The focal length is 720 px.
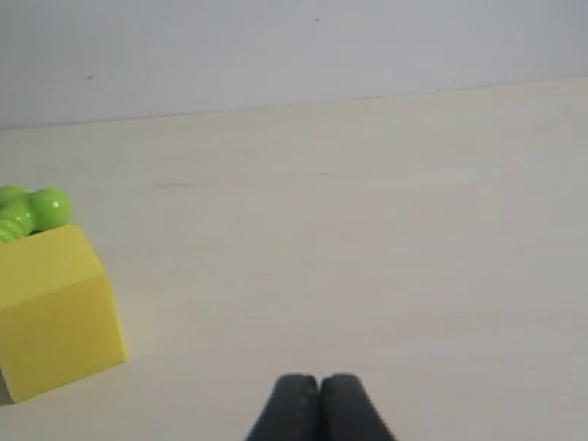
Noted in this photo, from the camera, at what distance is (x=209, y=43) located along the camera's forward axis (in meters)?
0.667

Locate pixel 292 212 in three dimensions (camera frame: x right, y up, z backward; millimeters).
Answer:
(-1, 6, -526)

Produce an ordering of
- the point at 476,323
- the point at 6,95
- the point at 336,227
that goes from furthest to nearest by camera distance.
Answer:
the point at 6,95 > the point at 336,227 > the point at 476,323

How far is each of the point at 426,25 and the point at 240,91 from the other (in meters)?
0.187

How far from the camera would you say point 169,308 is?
0.437m

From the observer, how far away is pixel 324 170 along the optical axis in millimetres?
581

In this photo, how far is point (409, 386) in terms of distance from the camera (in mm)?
369

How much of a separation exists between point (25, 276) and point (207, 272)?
5.01 inches

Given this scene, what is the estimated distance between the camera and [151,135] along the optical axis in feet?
2.164

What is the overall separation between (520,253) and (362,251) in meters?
0.102

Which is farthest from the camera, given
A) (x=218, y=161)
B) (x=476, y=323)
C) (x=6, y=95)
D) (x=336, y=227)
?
(x=6, y=95)

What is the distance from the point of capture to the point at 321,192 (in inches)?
21.69

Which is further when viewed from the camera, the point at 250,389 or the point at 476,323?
the point at 476,323

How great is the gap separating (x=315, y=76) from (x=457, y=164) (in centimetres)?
18.7

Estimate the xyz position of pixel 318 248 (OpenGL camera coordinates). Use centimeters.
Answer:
(1.7, -1.9, -48.3)

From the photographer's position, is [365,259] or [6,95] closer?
[365,259]

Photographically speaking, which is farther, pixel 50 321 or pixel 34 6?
pixel 34 6

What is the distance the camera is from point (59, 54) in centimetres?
66.3

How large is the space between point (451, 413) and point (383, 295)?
100 mm

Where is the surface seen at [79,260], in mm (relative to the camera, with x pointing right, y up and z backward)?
(-111, -21, -377)

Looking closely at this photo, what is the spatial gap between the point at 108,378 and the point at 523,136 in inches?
15.85

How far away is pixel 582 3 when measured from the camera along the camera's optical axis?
0.675m

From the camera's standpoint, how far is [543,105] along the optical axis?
66.4 cm
